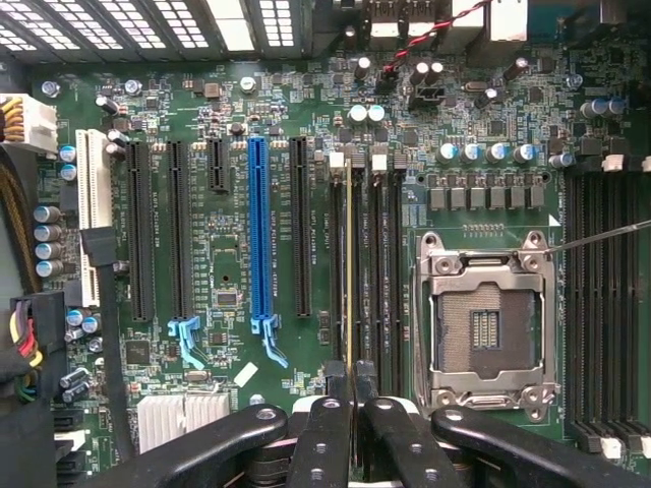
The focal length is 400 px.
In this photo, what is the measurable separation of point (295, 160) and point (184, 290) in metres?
0.09

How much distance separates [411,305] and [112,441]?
0.580 ft

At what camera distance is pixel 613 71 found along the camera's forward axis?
0.21 metres

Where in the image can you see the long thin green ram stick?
(350,254)

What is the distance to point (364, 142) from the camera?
211 mm

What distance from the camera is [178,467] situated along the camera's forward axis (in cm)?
7.7

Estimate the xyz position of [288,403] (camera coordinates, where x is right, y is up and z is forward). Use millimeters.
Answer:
(-19, -83, 215)

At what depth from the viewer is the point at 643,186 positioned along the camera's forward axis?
0.21 metres

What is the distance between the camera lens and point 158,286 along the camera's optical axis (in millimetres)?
211

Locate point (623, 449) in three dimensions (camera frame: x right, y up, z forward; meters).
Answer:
(0.157, -0.105, 0.208)

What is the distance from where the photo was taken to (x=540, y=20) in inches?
8.01

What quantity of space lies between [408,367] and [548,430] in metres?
0.09

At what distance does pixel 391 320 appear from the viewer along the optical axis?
212 mm

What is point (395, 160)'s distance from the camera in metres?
0.19

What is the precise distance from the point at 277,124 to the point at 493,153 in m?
0.11
